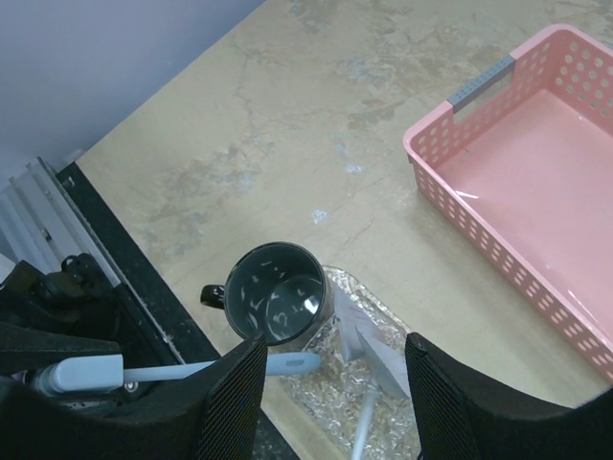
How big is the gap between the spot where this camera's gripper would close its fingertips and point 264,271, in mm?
261

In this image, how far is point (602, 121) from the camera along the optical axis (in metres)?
0.409

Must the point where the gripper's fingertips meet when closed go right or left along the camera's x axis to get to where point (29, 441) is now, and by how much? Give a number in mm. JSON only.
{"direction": "left", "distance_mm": 34}

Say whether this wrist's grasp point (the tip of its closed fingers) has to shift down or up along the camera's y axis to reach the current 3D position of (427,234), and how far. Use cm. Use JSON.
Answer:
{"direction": "up", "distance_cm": 3.3}

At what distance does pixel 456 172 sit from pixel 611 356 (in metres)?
0.233

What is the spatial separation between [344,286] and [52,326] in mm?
267

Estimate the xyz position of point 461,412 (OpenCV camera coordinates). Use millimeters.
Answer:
(27, 32, 71)

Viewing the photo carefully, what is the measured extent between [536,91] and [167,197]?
0.465m

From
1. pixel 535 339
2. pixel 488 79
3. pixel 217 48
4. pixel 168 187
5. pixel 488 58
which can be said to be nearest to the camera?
pixel 535 339

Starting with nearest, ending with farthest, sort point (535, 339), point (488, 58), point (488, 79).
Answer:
point (535, 339) < point (488, 79) < point (488, 58)

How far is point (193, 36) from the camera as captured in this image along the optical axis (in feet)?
2.139

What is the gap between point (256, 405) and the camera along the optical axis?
11.1 centimetres

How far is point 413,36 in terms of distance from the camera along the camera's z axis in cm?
54.2

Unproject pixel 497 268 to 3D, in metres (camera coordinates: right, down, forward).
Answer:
(0.188, 0.038, 0.394)

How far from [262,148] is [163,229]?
0.160 m

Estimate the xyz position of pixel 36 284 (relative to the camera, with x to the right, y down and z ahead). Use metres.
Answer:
(-0.235, 0.047, 0.381)

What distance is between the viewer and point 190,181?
1.797ft

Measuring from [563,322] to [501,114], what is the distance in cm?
23.6

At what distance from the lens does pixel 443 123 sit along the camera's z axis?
0.397 m

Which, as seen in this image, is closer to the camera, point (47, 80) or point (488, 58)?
point (488, 58)

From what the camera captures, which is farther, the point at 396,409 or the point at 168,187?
the point at 168,187

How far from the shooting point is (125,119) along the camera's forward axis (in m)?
0.628

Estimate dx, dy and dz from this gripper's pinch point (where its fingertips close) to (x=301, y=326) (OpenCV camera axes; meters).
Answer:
(-0.015, 0.058, 0.272)

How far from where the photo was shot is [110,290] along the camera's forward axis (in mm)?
502

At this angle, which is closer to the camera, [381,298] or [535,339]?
[535,339]

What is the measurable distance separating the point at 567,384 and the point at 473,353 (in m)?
0.082

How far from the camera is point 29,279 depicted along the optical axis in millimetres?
380
